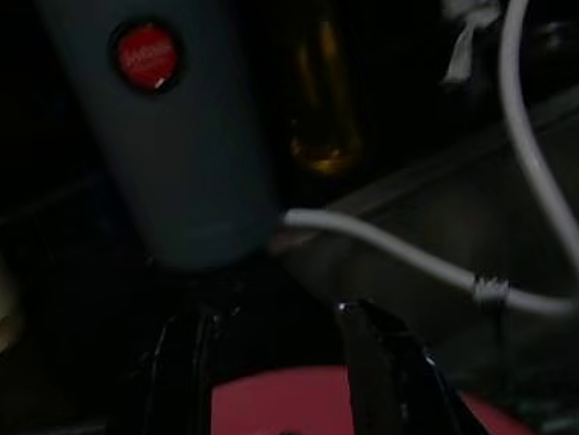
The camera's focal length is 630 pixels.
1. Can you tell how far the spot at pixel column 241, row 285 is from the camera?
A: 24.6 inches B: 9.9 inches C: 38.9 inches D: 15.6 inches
D
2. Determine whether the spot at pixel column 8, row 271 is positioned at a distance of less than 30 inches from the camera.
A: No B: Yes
B
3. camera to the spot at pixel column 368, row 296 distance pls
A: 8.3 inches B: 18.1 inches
B
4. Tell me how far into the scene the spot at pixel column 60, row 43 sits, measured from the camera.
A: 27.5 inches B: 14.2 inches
B
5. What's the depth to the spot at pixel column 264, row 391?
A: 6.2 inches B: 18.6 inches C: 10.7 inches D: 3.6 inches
C
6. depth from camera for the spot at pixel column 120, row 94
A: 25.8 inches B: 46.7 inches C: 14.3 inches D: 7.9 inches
C
